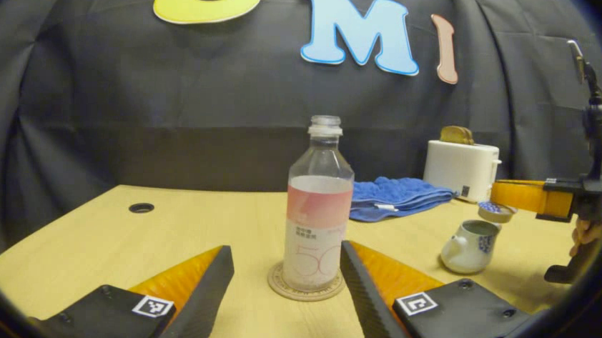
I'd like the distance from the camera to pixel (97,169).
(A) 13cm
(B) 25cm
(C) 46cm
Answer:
C
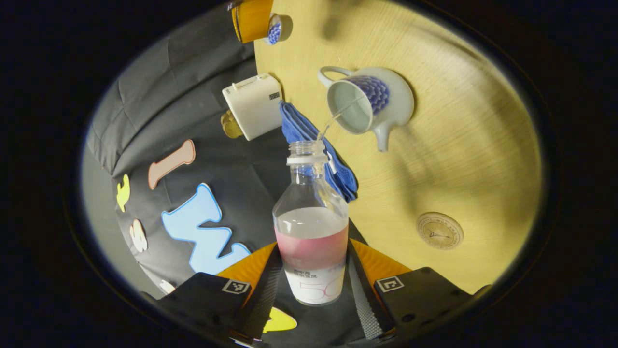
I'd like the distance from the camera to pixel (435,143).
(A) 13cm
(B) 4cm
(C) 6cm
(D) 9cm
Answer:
A
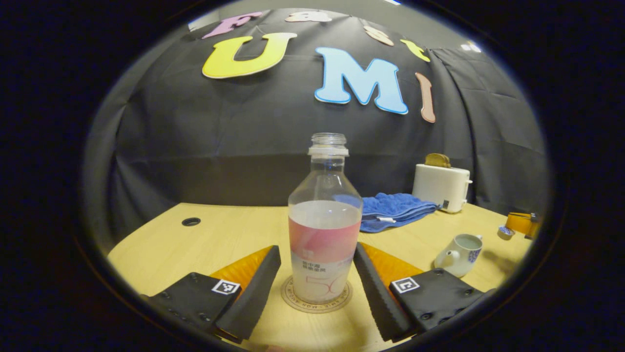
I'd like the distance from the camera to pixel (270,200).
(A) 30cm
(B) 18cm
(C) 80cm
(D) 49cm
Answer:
D
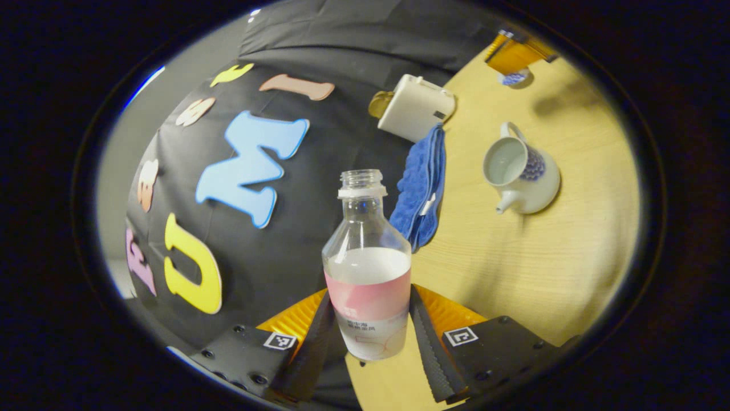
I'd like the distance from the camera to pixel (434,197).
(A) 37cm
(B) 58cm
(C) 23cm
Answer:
A
